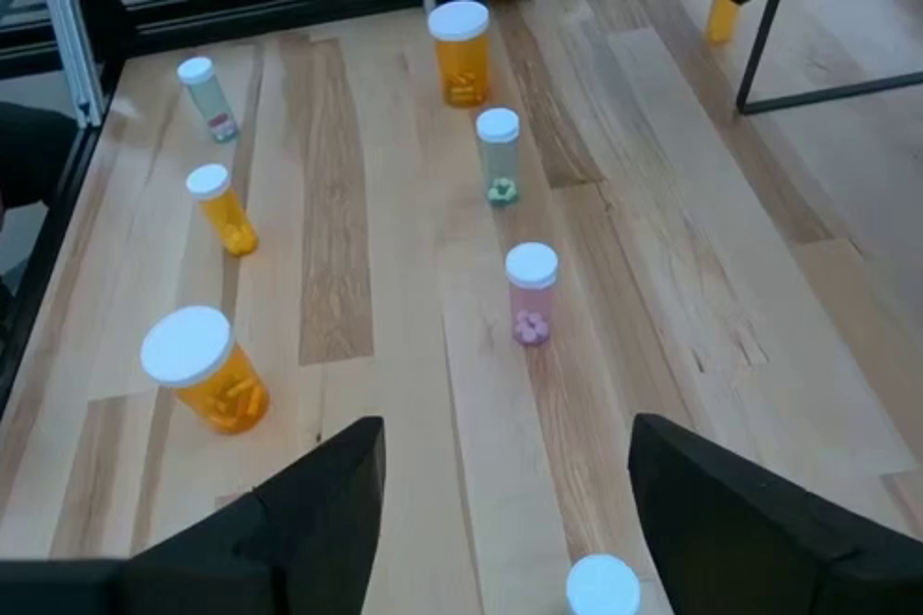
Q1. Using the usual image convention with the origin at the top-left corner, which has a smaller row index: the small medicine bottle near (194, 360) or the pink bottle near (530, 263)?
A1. the pink bottle

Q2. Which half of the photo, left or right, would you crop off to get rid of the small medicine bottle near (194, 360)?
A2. left

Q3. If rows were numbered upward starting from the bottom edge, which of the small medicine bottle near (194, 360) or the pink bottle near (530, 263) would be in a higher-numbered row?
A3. the pink bottle

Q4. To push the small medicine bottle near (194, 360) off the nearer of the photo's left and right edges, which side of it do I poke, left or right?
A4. right

